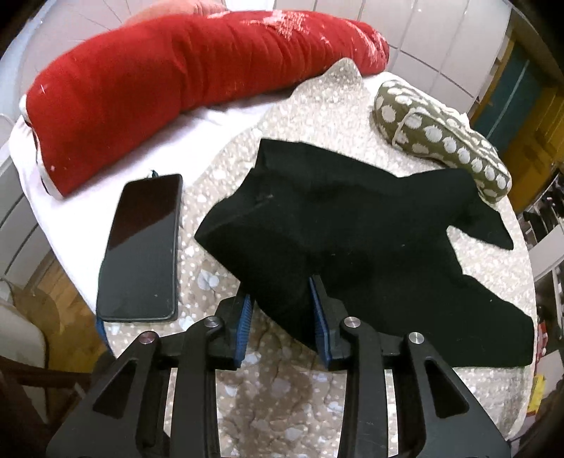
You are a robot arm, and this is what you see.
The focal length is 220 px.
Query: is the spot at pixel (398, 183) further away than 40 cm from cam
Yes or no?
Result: No
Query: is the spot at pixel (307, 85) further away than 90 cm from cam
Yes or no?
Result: No
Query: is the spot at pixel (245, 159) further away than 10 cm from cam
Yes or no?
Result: Yes
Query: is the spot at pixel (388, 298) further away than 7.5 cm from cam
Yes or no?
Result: Yes
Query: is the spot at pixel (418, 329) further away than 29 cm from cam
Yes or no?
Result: No
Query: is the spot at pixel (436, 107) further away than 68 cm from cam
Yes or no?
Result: No
